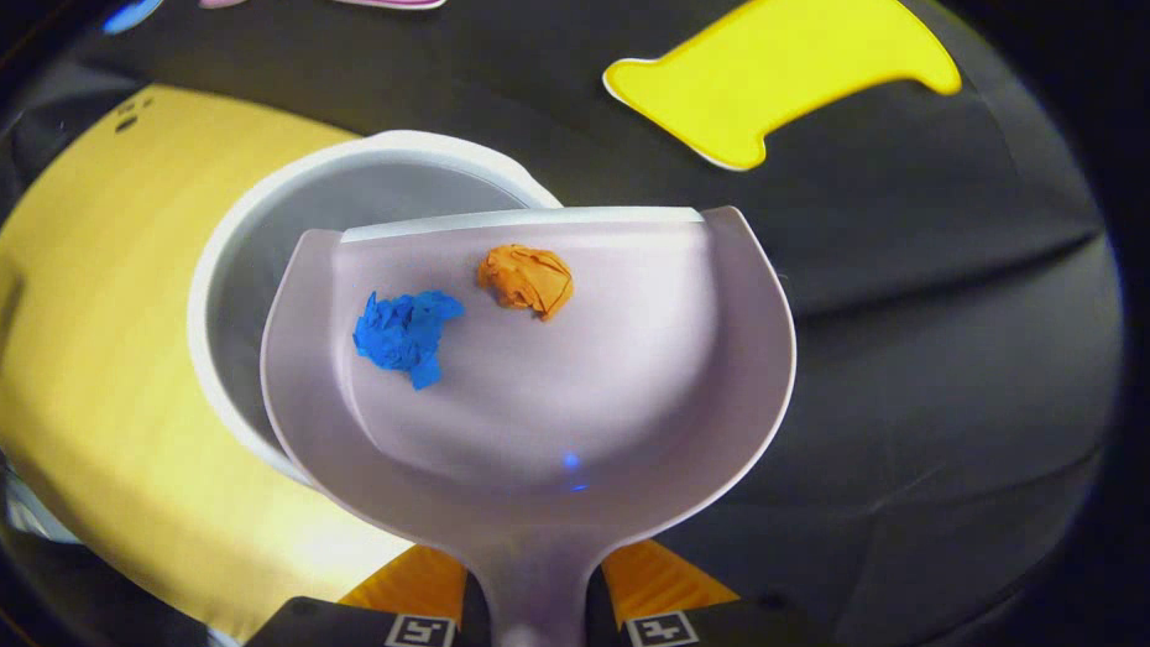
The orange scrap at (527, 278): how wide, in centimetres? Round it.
4 centimetres

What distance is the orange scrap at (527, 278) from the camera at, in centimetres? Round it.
15 centimetres

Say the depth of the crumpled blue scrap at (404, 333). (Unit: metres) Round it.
0.15 metres

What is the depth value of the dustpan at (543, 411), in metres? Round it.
0.15 metres

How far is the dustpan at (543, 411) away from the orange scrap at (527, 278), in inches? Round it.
2 inches

